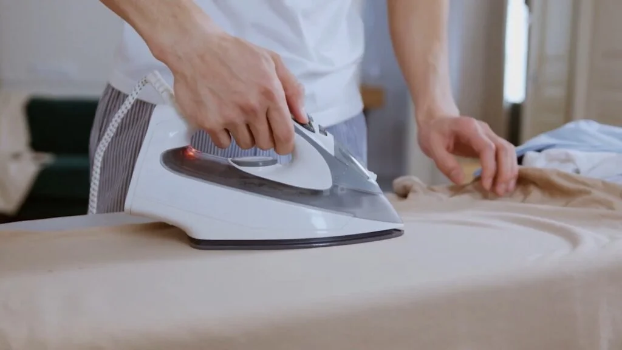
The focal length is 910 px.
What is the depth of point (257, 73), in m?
0.915
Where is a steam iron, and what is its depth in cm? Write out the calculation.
Location: (257, 191)
Edge pixels: (133, 172), (396, 214)
Size in pixels = √((396 - 133)² + (214 - 172)²) = 266 px
Actual size ≈ 27.7 cm
Distance from the camera = focal length × actual size / size in pixels = 910 × 27.7 / 266 = 94.8 cm
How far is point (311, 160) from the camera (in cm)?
96.9
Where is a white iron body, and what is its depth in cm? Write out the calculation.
Location: (235, 203)
Edge pixels: (134, 174), (401, 226)
Size in pixels = √((401 - 134)² + (226 - 174)²) = 272 px
Actual size ≈ 28.1 cm
Distance from the camera = focal length × actual size / size in pixels = 910 × 28.1 / 272 = 94.0 cm
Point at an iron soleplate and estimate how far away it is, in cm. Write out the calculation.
Location: (292, 242)
Edge pixels: (191, 245), (403, 234)
Size in pixels = √((403 - 191)² + (245 - 234)²) = 212 px
Actual size ≈ 21.6 cm
Distance from the camera = focal length × actual size / size in pixels = 910 × 21.6 / 212 = 92.7 cm
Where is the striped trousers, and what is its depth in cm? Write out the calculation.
Location: (201, 141)
Edge pixels: (88, 150), (365, 135)
Size in pixels = √((365 - 88)² + (150 - 135)²) = 277 px
Actual size ≈ 34.2 cm
Distance from the camera = focal length × actual size / size in pixels = 910 × 34.2 / 277 = 112.4 cm
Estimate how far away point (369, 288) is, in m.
0.813
